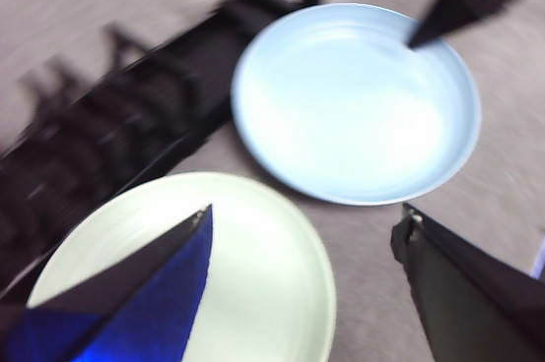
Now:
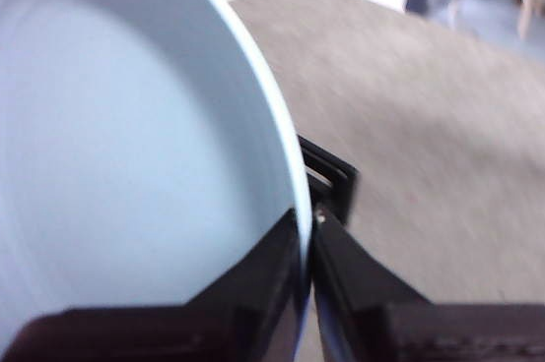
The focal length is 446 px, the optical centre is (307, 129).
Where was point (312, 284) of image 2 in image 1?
on the gripper
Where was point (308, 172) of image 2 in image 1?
out of view
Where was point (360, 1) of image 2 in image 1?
out of view
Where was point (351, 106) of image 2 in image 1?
out of view
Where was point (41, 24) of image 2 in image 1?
out of view
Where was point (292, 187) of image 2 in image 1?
moved
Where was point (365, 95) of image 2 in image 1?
out of view
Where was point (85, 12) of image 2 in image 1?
out of view
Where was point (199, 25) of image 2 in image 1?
out of view
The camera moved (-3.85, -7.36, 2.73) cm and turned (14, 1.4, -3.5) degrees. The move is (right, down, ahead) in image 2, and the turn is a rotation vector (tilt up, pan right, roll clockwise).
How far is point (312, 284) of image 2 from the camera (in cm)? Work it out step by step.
In image 1: it moves with the camera, so can't triangulate
Depth ≈ 11.8 cm
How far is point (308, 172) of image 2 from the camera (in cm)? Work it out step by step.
In image 1: out of view, so can't triangulate
Depth ≈ 47.0 cm
